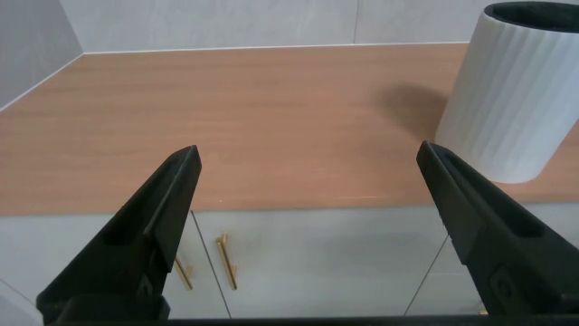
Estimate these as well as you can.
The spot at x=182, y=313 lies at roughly 64 cm from the camera.
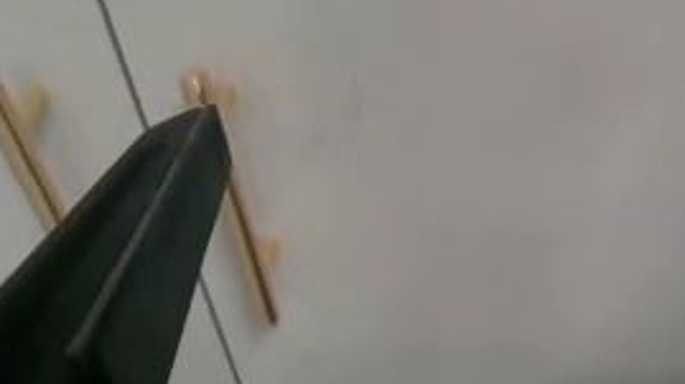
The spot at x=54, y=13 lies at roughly 34 cm from the camera.
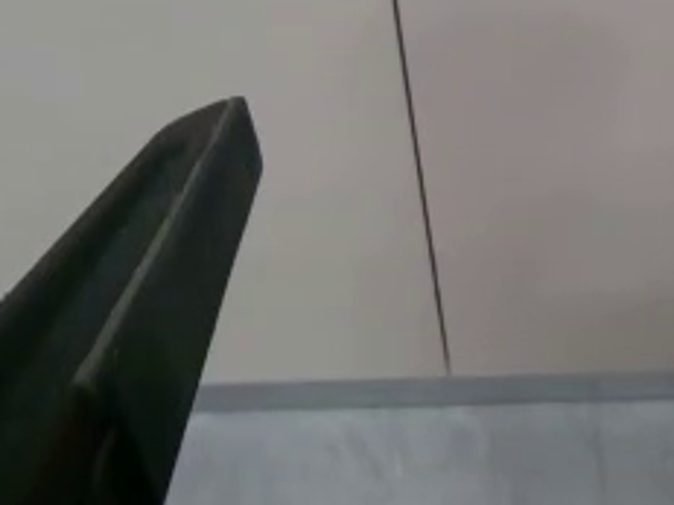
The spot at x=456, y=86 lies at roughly 57 cm from the camera.
